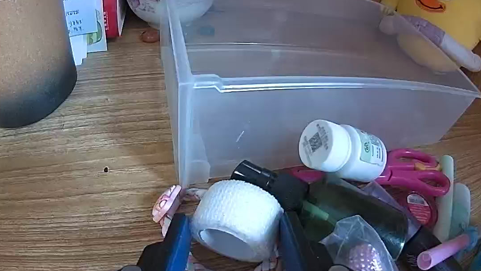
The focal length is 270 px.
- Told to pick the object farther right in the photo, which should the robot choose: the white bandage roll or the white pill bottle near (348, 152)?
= the white pill bottle
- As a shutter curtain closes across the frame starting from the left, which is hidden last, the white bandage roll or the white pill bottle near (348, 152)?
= the white pill bottle
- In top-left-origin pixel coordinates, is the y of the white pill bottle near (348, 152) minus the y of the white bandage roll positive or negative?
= negative
